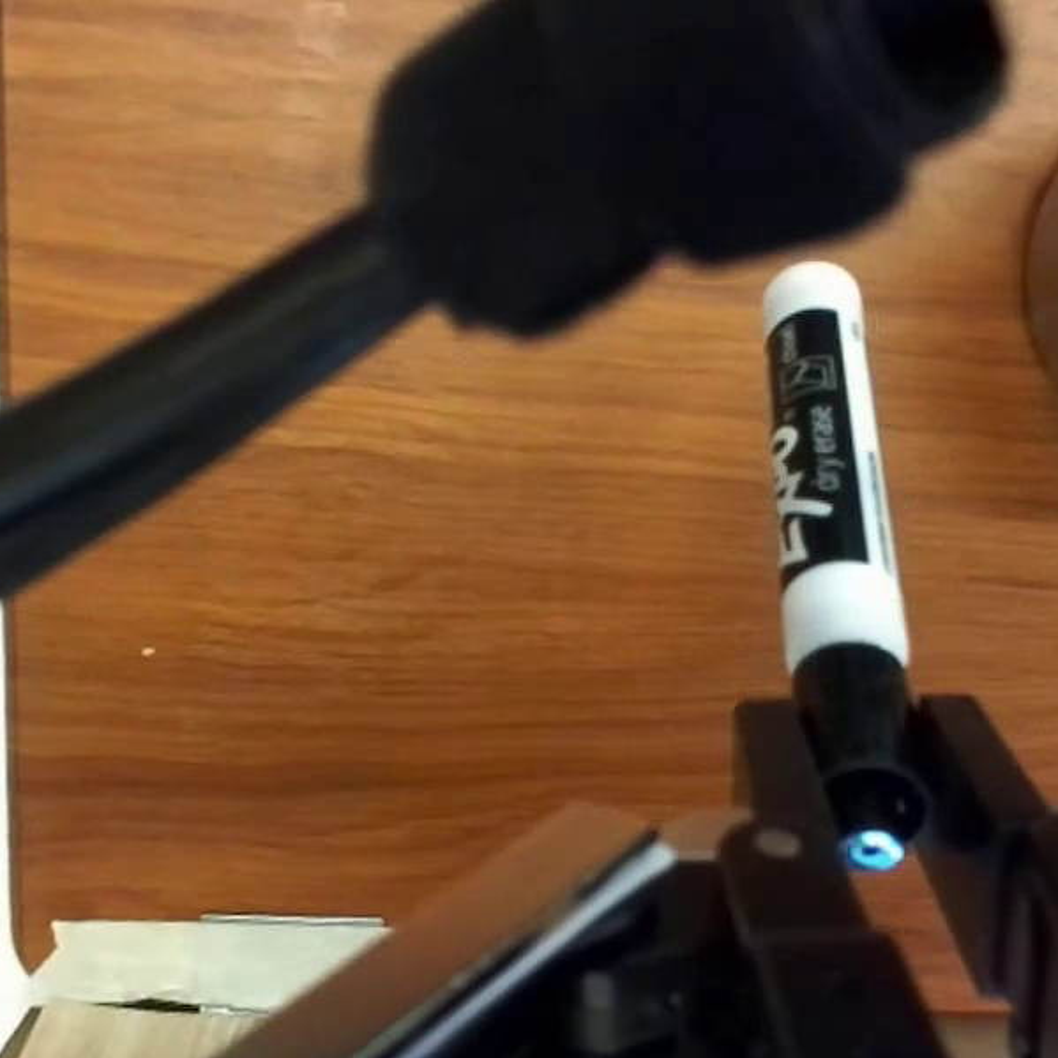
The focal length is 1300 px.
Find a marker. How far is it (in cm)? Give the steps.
Pixel: (827, 444)
Edge pixels: (780, 574), (896, 560)
Span in the image = sqrt((896 - 780)^2 + (574 - 560)^2) = 117 px
True span ≈ 1.6 cm
Depth = focal length * true span / span in the image = 1300 * 1.6 / 117 = 17.8 cm
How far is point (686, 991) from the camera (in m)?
0.117
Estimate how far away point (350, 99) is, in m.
0.308
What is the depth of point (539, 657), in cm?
33.9
